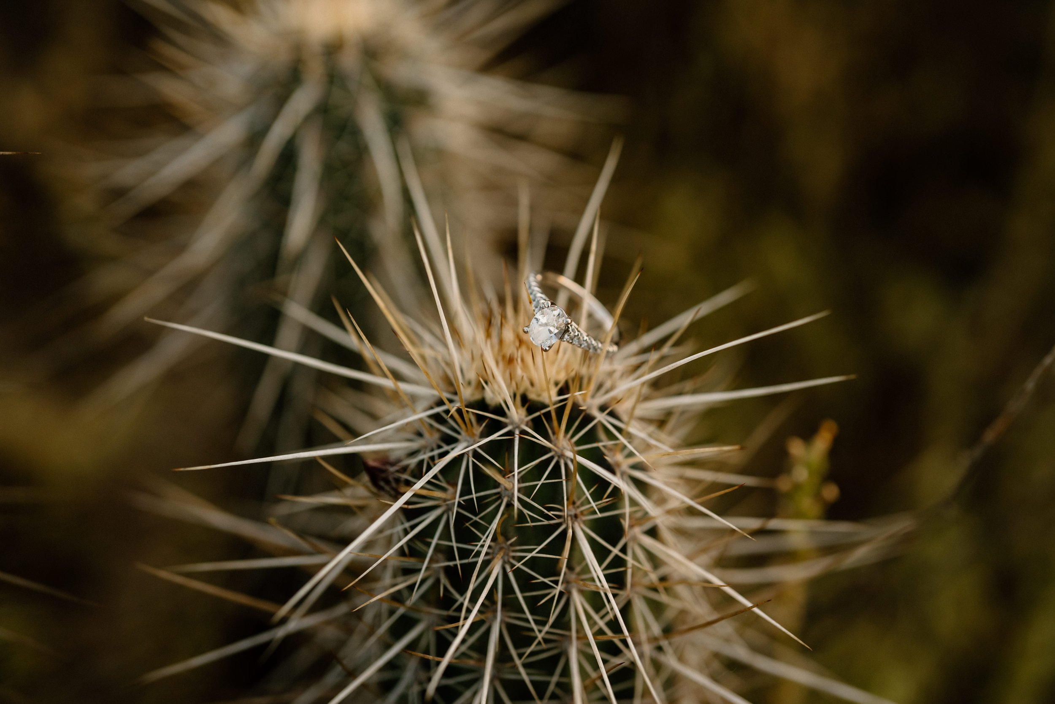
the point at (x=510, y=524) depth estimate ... 0.144 m.
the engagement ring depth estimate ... 0.144 m.
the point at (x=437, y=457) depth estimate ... 0.152 m.
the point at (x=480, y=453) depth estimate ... 0.144 m.
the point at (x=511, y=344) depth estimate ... 0.153 m.
